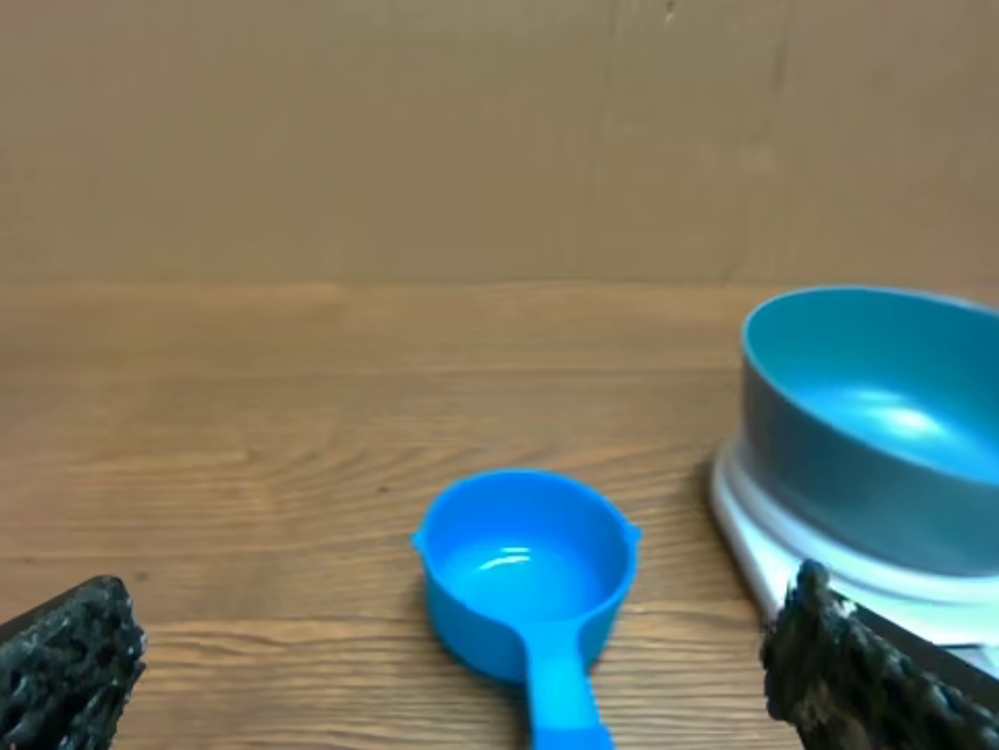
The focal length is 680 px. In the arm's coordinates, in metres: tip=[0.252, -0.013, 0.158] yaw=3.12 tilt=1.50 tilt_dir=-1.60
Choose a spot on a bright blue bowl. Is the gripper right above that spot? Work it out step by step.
Bright blue bowl: pixel (945, 428)
Where the gripper would land: below the picture
Error right in the picture ≈ 0.260 m
Error up in the picture ≈ 0.228 m
Picture right, in the arm's axes = (cos(yaw), sin(yaw)) = (cos(3.12), sin(3.12)) = (-1.000, 0.022)
Picture up, in the arm's axes = (-sin(yaw), cos(yaw)) = (-0.022, -1.000)
Move = error right · picture right + error up · picture up = 0.260 · (-1.000, 0.022) + 0.228 · (-0.022, -1.000) = (-0.265, -0.222) m
New position = tip + move = (0.252, -0.013) + (-0.265, -0.222) = (-0.013, -0.235) m
Length of the move = √((-0.265)² + (-0.222)²) = 0.346 m
Lined up (within 0.02 m)? 0.346 ≥ 0.02, so no
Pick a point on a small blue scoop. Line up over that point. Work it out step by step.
Small blue scoop: pixel (523, 580)
Where the gripper would land: below the picture
Error right in the picture ≈ 0.035 m
Error up in the picture ≈ 0.153 m
Picture right, in the arm's axes = (cos(yaw), sin(yaw)) = (cos(3.12), sin(3.12)) = (-1.000, 0.022)
Picture up, in the arm's axes = (-sin(yaw), cos(yaw)) = (-0.022, -1.000)
Move = error right · picture right + error up · picture up = 0.035 · (-1.000, 0.022) + 0.153 · (-0.022, -1.000) = (-0.038, -0.152) m
New position = tip + move = (0.252, -0.013) + (-0.038, -0.152) = (0.214, -0.165) m
Length of the move = √((-0.038)² + (-0.152)²) = 0.157 m
Lined up before the move (within 0.02 m)? 0.157 ≥ 0.02, so no
